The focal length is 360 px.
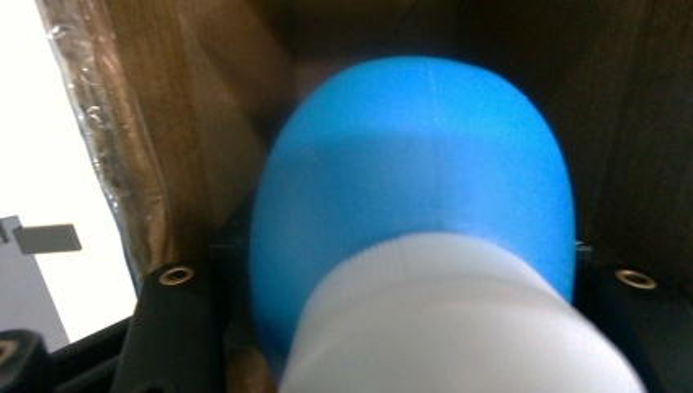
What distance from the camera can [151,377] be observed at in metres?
0.061

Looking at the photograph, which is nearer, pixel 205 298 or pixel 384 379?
pixel 384 379

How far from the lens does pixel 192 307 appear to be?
0.077 metres

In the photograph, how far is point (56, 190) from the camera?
252 mm

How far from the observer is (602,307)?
0.075m

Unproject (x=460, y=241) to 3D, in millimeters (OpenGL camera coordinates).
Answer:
(22, -9, -69)

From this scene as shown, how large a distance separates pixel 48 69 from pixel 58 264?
148 mm

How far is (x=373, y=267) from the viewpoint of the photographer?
0.065 m

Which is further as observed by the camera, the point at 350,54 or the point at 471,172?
the point at 350,54

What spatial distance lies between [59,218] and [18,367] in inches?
9.88

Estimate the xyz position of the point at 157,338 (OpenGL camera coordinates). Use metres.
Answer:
(-0.037, -0.028, -0.069)

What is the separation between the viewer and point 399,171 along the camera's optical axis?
73 millimetres

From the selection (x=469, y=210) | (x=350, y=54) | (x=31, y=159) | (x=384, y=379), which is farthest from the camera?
(x=31, y=159)

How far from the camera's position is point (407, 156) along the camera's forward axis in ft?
0.240

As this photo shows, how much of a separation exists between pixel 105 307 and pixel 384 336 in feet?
1.041

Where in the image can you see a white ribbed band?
[433, 287]

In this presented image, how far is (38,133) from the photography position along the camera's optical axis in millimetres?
237
